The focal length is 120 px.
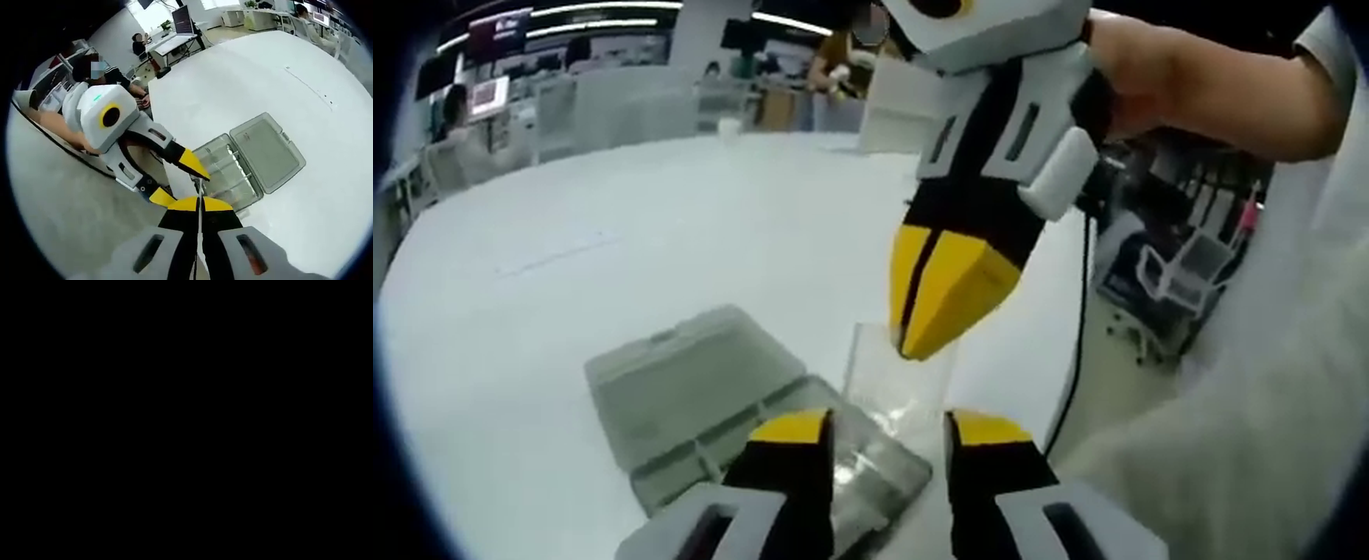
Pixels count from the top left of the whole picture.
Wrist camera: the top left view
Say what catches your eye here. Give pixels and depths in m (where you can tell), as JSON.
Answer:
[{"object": "divider", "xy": [199, 186]}, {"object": "box", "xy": [224, 169], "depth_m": 0.280}, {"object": "open lid", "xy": [268, 148], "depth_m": 0.246}, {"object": "white table", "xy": [303, 76]}]

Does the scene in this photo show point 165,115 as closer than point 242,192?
No

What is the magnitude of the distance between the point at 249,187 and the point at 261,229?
10.7 cm

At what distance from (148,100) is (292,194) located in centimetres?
101.6

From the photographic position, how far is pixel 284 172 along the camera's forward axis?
7.95 inches

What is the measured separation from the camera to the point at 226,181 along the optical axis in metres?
0.266

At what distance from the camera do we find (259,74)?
14.76 inches

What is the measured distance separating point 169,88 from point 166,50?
13.79 inches

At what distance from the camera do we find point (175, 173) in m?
0.324

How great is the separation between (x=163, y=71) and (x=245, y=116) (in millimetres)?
557

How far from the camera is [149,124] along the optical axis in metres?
0.147

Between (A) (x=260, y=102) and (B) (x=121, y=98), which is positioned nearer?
(B) (x=121, y=98)

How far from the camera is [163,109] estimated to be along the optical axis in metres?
0.473

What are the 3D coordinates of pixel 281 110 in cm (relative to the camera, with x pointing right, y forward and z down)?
(24.9, 28.2, -8.9)

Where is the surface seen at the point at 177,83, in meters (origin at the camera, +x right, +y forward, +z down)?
(-0.087, 0.530, -0.273)

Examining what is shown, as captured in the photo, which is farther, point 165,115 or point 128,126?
point 165,115

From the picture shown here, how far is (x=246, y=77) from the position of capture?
0.389 metres

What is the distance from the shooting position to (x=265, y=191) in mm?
190
